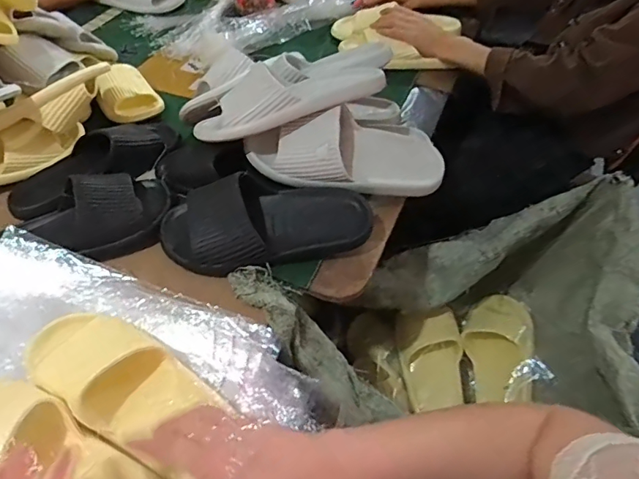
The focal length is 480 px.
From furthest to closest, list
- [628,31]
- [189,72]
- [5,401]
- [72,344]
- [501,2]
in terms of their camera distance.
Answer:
[501,2] > [189,72] > [628,31] > [72,344] > [5,401]

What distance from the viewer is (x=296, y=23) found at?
104.7cm

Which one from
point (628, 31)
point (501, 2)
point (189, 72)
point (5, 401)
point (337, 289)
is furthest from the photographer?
point (501, 2)

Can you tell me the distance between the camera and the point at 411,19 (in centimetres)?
92.9

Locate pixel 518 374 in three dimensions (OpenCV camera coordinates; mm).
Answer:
(304, 208, 797)

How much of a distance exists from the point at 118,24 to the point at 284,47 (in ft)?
1.35

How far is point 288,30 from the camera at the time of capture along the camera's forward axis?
3.406ft

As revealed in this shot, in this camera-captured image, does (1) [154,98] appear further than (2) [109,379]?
Yes

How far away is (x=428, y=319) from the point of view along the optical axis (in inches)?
35.32

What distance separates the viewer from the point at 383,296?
785mm

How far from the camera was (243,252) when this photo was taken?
1.960ft

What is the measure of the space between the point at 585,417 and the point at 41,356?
19.67 inches

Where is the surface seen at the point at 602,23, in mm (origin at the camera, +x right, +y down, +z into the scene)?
(426, -330, 778)

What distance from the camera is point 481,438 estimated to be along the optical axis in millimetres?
395

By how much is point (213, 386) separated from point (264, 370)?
0.184 ft

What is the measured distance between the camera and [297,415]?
487 millimetres

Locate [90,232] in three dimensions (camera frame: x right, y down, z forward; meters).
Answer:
(-0.305, -0.009, 0.607)

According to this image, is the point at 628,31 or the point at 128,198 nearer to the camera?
the point at 128,198

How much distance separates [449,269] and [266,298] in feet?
1.23

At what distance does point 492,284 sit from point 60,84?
81.4cm

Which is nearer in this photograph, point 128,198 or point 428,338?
point 128,198

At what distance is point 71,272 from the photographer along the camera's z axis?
56.4 cm

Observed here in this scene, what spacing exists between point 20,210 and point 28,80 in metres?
0.25
